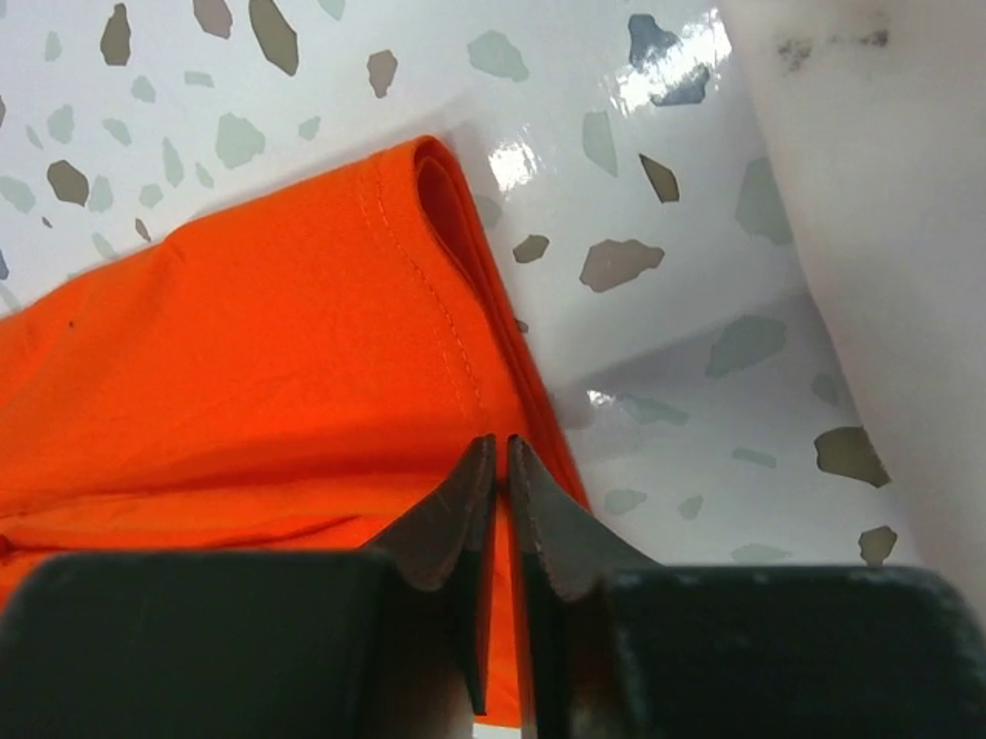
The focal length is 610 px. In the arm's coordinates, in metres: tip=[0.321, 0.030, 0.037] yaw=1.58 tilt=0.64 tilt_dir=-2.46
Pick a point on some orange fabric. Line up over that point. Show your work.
Orange fabric: pixel (265, 381)
Going straight down, the gripper lands at: (530, 419)
Offset right in the image ≈ -0.095 m
Offset up in the image ≈ -0.005 m (as if seen from straight overhead; perspective puts the point's pixel above the landing spot)
Image right, in the arm's axes = (cos(yaw), sin(yaw)) = (cos(1.58), sin(1.58)) = (-0.009, 1.000)
Image up, in the arm's axes = (-sin(yaw), cos(yaw)) = (-1.000, -0.009)
Move = offset right × image right + offset up × image up = -0.095 × (-0.009, 1.000) + (-0.005) × (-1.000, -0.009) = (0.006, -0.095) m
Goal = tip + move = (0.321, 0.030) + (0.006, -0.095) = (0.327, -0.065) m
Length of the move = √(0.006² + (-0.095)²) = 0.095 m
Already lined up (within 0.02 m)? 0.095 ≥ 0.02, so no
